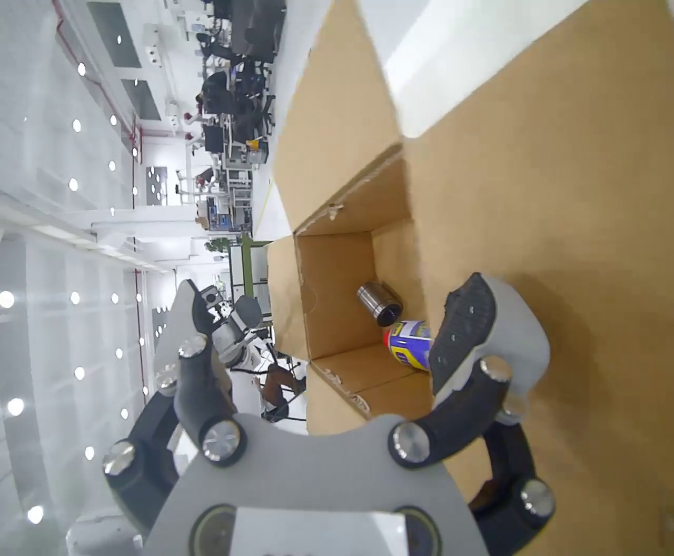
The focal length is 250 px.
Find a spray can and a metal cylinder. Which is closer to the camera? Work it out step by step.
Spray can: pixel (408, 340), depth ~ 32.3 cm
Metal cylinder: pixel (382, 306), depth ~ 41.7 cm
Comparison: 32.3 < 41.7
Answer: spray can
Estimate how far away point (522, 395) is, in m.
0.071
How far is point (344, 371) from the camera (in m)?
0.384
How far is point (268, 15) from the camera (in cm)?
322.0
